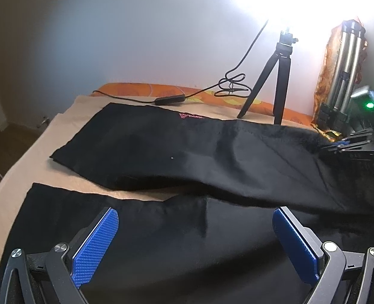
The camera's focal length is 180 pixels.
From the viewpoint of this photo, the small black tripod at (x=282, y=80) is 28.7 cm away.
The z-distance from the camera to point (x=208, y=148) is 29.6 cm.
Along the camera's viewing axis, point (x=208, y=211) is 19.3 cm out.
The camera is separated from point (x=178, y=12) by 34.8 cm.
Point (x=263, y=271) lies at roughly 15.5 cm from the camera.
